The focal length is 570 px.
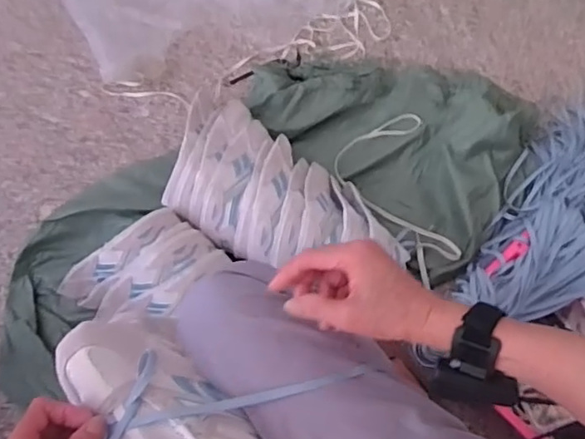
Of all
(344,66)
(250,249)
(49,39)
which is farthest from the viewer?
(49,39)

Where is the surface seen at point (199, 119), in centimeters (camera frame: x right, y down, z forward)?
(-15.8, -16.9, 101.5)

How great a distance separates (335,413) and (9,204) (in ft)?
2.859

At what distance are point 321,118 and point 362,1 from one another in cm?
32.5

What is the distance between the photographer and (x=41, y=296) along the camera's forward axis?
1013 mm

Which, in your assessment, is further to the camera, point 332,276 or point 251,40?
point 251,40

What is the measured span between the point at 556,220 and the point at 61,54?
105.0 cm

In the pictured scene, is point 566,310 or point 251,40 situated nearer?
point 566,310

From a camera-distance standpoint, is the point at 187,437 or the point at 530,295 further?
the point at 530,295

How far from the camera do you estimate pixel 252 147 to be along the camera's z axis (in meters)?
0.989

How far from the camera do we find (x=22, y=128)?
118.0 centimetres

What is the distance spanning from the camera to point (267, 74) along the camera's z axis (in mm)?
1124

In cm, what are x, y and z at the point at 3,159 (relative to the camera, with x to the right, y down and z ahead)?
(-56.6, -11.5, 118.9)

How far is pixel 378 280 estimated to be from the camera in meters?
0.462

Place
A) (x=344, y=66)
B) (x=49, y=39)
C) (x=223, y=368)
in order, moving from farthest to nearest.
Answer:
(x=49, y=39) > (x=344, y=66) > (x=223, y=368)

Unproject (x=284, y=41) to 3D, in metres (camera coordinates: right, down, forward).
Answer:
(-0.013, -0.368, 1.235)

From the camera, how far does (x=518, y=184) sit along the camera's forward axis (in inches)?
40.03

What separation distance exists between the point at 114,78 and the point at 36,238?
1.172 feet

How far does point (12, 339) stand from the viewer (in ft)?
3.197

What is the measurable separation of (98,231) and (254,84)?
408mm

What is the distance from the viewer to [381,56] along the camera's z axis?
1175mm

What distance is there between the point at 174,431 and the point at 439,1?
107.3 cm

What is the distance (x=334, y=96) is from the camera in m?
1.084
